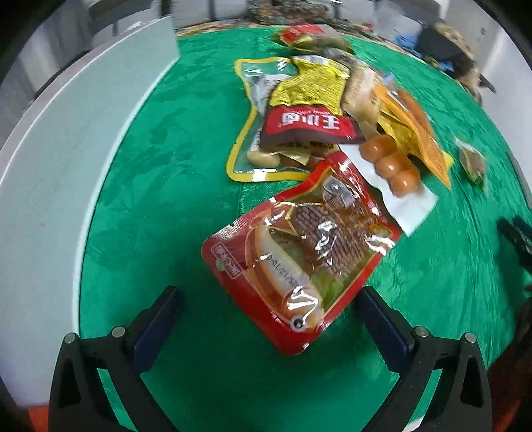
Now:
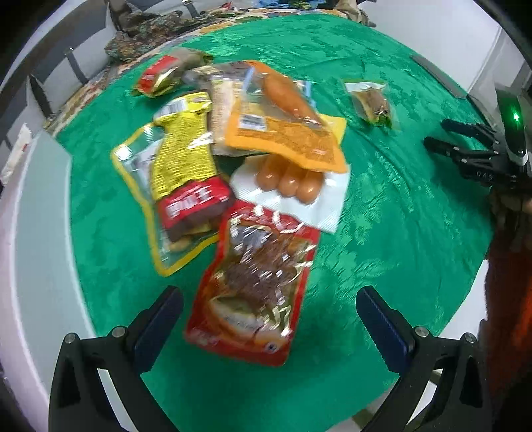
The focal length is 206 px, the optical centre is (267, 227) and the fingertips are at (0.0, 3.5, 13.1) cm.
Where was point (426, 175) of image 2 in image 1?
[491, 249]
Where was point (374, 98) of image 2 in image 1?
[476, 161]
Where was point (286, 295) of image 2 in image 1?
[346, 272]
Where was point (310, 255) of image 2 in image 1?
[386, 247]
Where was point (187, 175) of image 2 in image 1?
[319, 99]
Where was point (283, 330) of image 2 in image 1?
[322, 309]
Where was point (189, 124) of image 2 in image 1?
[327, 76]
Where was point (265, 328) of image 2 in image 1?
[304, 296]
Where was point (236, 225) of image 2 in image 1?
[333, 174]
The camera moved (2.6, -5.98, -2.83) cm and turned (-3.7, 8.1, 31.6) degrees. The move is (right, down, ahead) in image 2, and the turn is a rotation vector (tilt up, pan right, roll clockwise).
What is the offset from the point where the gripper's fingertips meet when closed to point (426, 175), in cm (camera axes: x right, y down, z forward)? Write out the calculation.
In image 1: (491, 249)
Lens distortion: too large to triangulate
Depth ~ 19.2 cm
Right of the camera ~ 19.5 cm
Down from the camera ~ -6.4 cm
From the fingertips = (right, down, depth) - fingertips = (19.5, -6.4, 19.2) - (0.0, 3.5, 13.1) = (19.5, -9.9, 6.1) cm
Would closing now pinch that exact spot? no
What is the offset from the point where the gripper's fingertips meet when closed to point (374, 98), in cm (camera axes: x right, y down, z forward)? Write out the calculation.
In image 1: (476, 161)
Lens distortion: too large to triangulate
Depth ~ 20.4 cm
Right of the camera ~ 14.1 cm
Down from the camera ~ -17.0 cm
From the fingertips = (right, down, depth) - fingertips = (14.1, -17.0, 20.4) - (0.0, 3.5, 13.1) = (14.1, -20.5, 7.3) cm
Would closing now pinch that exact spot? no
